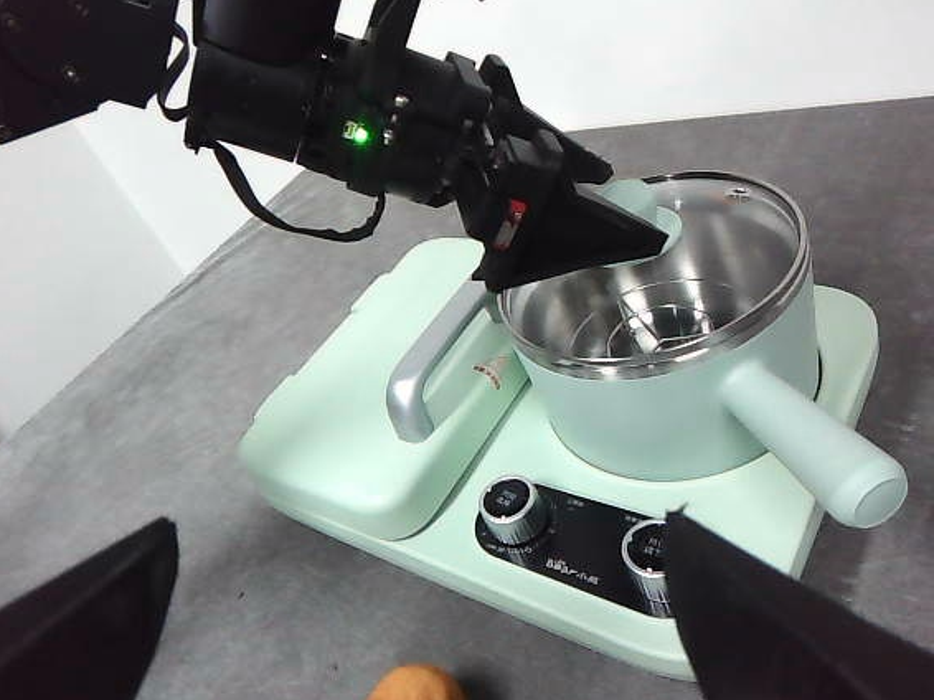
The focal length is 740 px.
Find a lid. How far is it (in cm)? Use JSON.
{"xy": [646, 317], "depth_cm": 41.4}
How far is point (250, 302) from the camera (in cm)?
88.1
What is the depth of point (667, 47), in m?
0.744
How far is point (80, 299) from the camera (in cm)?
152.6
